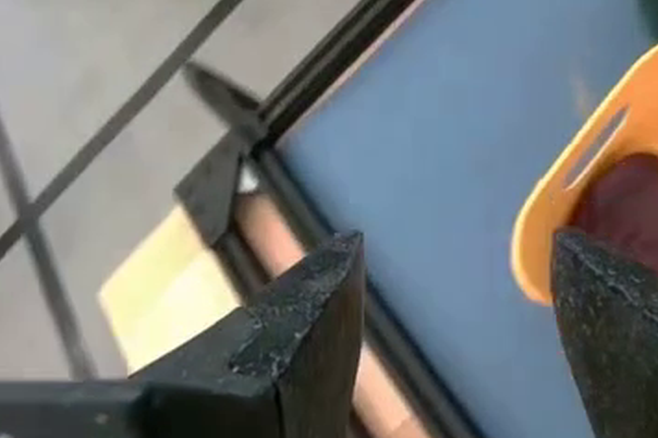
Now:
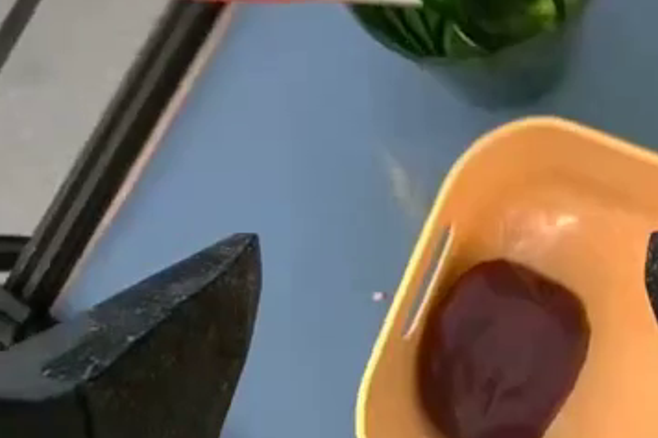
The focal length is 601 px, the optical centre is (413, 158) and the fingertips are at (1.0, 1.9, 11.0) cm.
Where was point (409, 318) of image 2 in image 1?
[571, 180]
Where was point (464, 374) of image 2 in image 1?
[609, 227]
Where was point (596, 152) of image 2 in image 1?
out of view
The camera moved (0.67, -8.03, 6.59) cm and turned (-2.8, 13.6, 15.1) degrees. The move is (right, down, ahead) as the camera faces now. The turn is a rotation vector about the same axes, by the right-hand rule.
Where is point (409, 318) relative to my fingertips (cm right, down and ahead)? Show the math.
Match in image 1: (571, 180)
Lens distortion: small
Without the rotation = (571, 180) rotated by (2.8, -13.6, -15.1) degrees = (423, 128)
Parallax in y = 128 - 318 = -190 px
Pixels from centre = 128 - 158 = -30 px
Depth = (focal length × move down - pixels from centre × move ahead) / parallax = (601 × (-8.03) - (-30) × 6.59) / (-190) = (-4826.03 - (-197.7)) / (-190) = -4628.33 / (-190) = 24.4 cm
Right of the camera = (x - centre x) × depth / focal length = (409 - 413) × 24.4 / 601 = -0.2 cm
Down from the camera = (y - centre y) × depth / focal length = (318 - 158) × 24.4 / 601 = 6.5 cm
From the fingertips = (right, down, depth) - fingertips = (-0.2, 6.5, 24.4) - (1.0, 1.9, 11.0) = (-1.2, 4.6, 13.4) cm
Between the fingers? no
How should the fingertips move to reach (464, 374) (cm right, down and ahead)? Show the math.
Match in image 1: (609, 227)
Lens distortion: small
Without the rotation = (609, 227) rotated by (2.8, -13.6, -15.1) degrees = (468, 162)
Parallax in y = 162 - 374 = -212 px
Pixels from centre = 162 - 158 = 4 px
Depth = (focal length × move down - pixels from centre × move ahead) / parallax = (601 × (-8.03) - 4 × 6.59) / (-212) = (-4826.03 - 26.36) / (-212) = -4852.39 / (-212) = 22.9 cm
Right of the camera = (x - centre x) × depth / focal length = (464 - 413) × 22.9 / 601 = 1.9 cm
Down from the camera = (y - centre y) × depth / focal length = (374 - 158) × 22.9 / 601 = 8.2 cm
From the fingertips = (right, down, depth) - fingertips = (1.9, 8.2, 22.9) - (1.0, 1.9, 11.0) = (0.9, 6.3, 11.9) cm
Between the fingers? no
